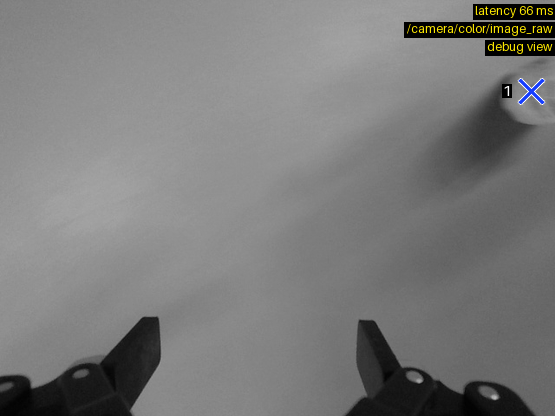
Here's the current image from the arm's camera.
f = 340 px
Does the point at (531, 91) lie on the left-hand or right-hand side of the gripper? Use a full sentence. The point at (531, 91) lies to the gripper's right.
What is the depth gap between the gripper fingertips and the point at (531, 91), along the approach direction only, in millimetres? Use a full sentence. Along the gripper's pointing direction, the point at (531, 91) lies ahead of the fingertips by 249 millimetres.
